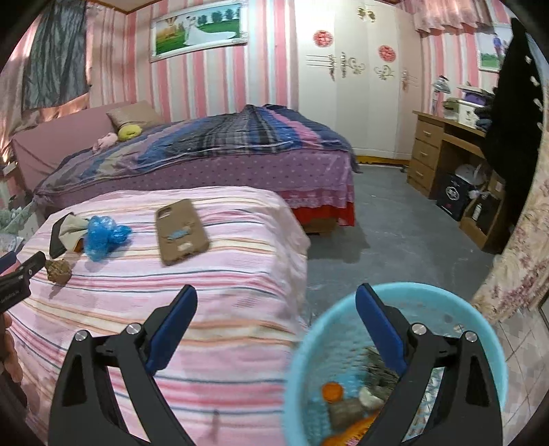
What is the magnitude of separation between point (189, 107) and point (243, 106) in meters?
0.72

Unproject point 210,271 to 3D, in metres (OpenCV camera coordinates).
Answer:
(-0.076, 0.055, 0.238)

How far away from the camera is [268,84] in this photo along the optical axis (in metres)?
2.23

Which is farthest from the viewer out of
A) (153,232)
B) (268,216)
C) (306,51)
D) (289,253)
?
(306,51)

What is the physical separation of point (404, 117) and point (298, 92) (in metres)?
1.29

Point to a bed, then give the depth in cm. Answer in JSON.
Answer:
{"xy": [206, 154], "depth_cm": 79.7}

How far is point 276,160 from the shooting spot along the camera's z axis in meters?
0.81

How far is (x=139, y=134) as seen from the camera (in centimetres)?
156.9

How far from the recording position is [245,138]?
85.3 cm

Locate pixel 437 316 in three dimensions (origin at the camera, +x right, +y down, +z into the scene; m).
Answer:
(0.203, 0.114, 0.188)

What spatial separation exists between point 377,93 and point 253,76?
1.49 meters

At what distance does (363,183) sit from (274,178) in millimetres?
1203

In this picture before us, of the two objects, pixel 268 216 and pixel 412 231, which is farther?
pixel 412 231

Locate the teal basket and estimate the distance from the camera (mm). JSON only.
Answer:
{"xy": [309, 350], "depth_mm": 153}

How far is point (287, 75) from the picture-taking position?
2177 millimetres

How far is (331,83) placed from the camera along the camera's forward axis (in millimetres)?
1741

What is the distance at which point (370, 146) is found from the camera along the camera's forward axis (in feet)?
6.97

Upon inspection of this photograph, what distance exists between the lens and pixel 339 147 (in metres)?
0.81

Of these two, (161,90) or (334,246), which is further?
(161,90)
